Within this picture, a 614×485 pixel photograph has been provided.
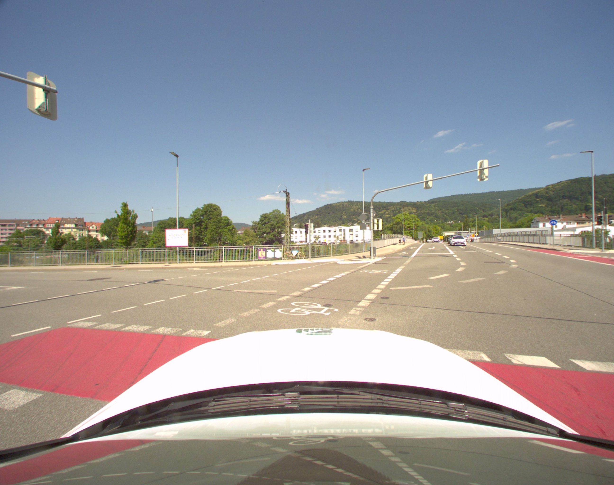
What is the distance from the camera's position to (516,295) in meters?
5.78

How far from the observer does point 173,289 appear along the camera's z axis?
7.99 meters

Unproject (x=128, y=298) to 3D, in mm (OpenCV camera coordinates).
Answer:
(-5445, 1681, 6860)

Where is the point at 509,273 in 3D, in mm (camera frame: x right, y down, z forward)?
(7963, 1294, 9212)

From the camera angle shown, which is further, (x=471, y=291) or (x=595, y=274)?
(x=595, y=274)

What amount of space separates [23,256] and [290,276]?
26.8 meters

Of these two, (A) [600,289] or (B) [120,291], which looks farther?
(B) [120,291]

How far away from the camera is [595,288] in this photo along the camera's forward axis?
6.39m

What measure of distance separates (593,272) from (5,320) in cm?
1889

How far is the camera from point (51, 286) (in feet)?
30.9

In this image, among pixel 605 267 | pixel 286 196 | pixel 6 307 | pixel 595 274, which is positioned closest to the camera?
pixel 6 307

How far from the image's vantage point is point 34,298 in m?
7.41

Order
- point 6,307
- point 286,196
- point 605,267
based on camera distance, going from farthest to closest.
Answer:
point 286,196
point 605,267
point 6,307

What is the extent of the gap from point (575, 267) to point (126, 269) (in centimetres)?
2710

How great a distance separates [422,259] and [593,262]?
8352 mm

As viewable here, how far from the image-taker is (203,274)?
1220 cm

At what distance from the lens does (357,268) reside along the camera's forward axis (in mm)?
12561

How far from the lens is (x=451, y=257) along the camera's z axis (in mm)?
17113

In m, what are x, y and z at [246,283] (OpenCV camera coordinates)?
(-2.52, 1.61, 8.92)

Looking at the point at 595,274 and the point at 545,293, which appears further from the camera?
the point at 595,274

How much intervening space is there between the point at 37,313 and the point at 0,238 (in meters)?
29.7

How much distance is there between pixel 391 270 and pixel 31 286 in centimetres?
1584

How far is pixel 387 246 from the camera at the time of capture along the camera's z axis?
33.8m
